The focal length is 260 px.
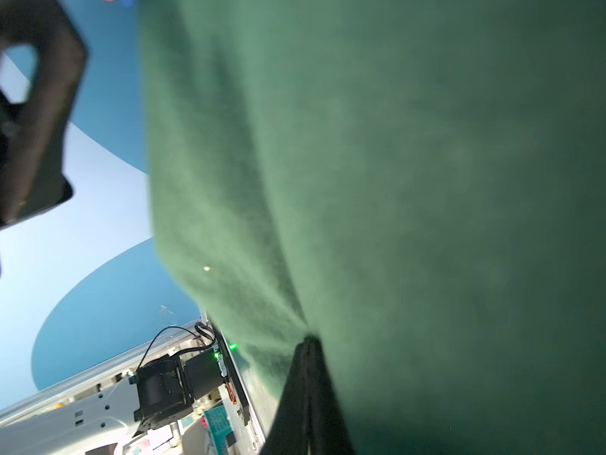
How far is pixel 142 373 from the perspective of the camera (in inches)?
16.15

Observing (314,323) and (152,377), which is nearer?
(314,323)

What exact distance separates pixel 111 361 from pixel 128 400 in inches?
17.71

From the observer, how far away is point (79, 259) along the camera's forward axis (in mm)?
551

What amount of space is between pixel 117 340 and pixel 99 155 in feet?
1.645

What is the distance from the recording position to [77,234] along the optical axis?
521 millimetres

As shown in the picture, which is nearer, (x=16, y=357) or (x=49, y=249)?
(x=49, y=249)

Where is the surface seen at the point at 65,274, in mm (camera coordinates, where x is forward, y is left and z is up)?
(554, 512, -94)

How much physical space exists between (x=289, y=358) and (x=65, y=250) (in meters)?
0.644

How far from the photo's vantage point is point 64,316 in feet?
1.975

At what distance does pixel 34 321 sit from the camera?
0.574 metres

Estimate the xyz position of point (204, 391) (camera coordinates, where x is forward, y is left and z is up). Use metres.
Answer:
(0.426, 0.160, -0.249)

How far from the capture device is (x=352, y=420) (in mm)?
83

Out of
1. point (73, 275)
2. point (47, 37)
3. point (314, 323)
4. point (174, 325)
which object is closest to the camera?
point (47, 37)

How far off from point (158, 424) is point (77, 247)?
0.377 metres

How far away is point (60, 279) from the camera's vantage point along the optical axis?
0.555m

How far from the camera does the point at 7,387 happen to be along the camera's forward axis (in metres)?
0.613
